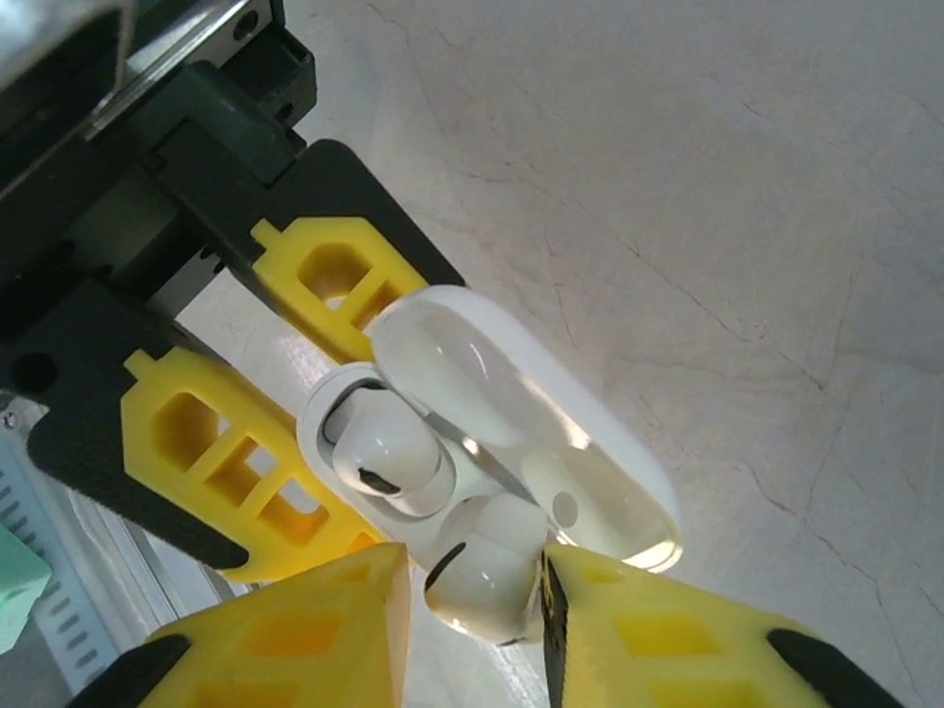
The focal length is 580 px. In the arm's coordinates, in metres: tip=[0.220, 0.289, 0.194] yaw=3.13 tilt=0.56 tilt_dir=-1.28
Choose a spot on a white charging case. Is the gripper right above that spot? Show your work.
White charging case: at (522, 428)
Where the gripper would land: (474, 574)
Error right in the picture ≈ 0.009 m
Error up in the picture ≈ 0.023 m
Picture right, in the arm's axes = (cos(yaw), sin(yaw)) = (cos(3.13), sin(3.13)) = (-1.000, 0.012)
Picture up, in the arm's axes = (-sin(yaw), cos(yaw)) = (-0.012, -1.000)
Move = error right · picture right + error up · picture up = 0.009 · (-1.000, 0.012) + 0.023 · (-0.012, -1.000) = (-0.009, -0.023) m
Target = tip + move = (0.220, 0.289) + (-0.009, -0.023) = (0.211, 0.266) m
Length of the move = √((-0.009)² + (-0.023)²) = 0.025 m
Lined up (within 0.02 m)? 0.025 ≥ 0.02, so no
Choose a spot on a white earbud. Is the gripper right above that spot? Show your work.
White earbud: at (391, 457)
Where the gripper would land: (474, 574)
Error right in the picture ≈ -0.010 m
Error up in the picture ≈ 0.019 m
Picture right, in the arm's axes = (cos(yaw), sin(yaw)) = (cos(3.13), sin(3.13)) = (-1.000, 0.012)
Picture up, in the arm's axes = (-sin(yaw), cos(yaw)) = (-0.012, -1.000)
Move = error right · picture right + error up · picture up = -0.010 · (-1.000, 0.012) + 0.019 · (-0.012, -1.000) = (0.010, -0.019) m
Target = tip + move = (0.220, 0.289) + (0.010, -0.019) = (0.230, 0.270) m
Length of the move = √(0.010² + (-0.019)²) = 0.021 m
Lined up (within 0.02 m)? 0.021 ≥ 0.02, so no
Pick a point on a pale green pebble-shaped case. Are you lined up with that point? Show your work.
Pale green pebble-shaped case: at (24, 574)
Where the gripper would land: (474, 574)
Error right in the picture ≈ -0.287 m
Error up in the picture ≈ -0.065 m
Picture right, in the arm's axes = (cos(yaw), sin(yaw)) = (cos(3.13), sin(3.13)) = (-1.000, 0.012)
Picture up, in the arm's axes = (-sin(yaw), cos(yaw)) = (-0.012, -1.000)
Move = error right · picture right + error up · picture up = -0.287 · (-1.000, 0.012) + (-0.065) · (-0.012, -1.000) = (0.288, 0.062) m
Target = tip + move = (0.220, 0.289) + (0.288, 0.062) = (0.508, 0.351) m
Length of the move = √(0.288² + 0.062²) = 0.295 m
Lined up (within 0.02 m)? 0.295 ≥ 0.02, so no
